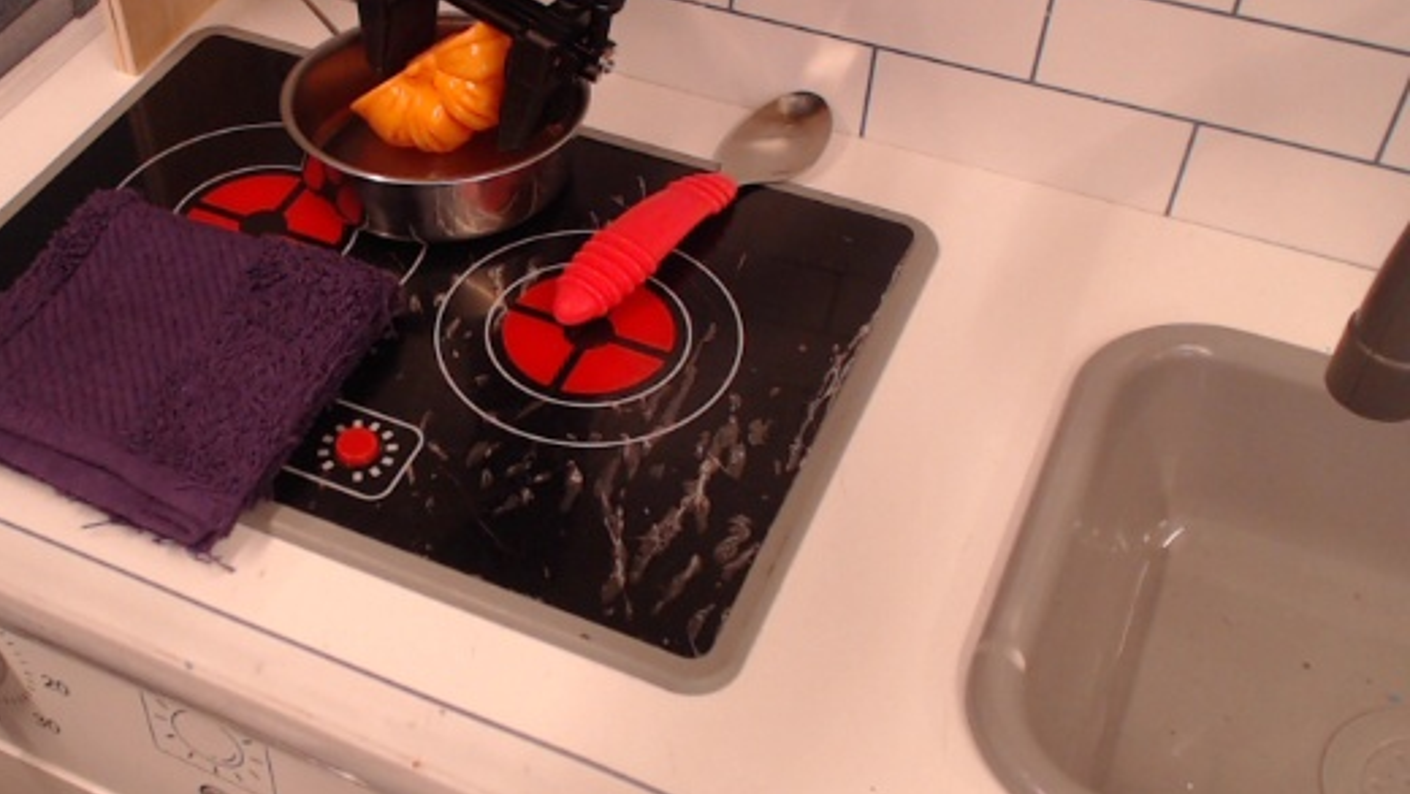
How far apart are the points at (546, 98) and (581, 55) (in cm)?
1.7
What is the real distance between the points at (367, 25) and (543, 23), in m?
0.07
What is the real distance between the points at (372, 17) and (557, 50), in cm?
7.6
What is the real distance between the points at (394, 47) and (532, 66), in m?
0.07
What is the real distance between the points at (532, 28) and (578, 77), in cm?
2.2
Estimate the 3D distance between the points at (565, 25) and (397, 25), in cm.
7.3
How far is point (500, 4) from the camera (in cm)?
50.8
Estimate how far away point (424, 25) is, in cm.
55.5
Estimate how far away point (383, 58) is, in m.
0.55
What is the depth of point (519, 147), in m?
0.53
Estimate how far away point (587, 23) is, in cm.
49.6
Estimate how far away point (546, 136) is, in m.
0.52
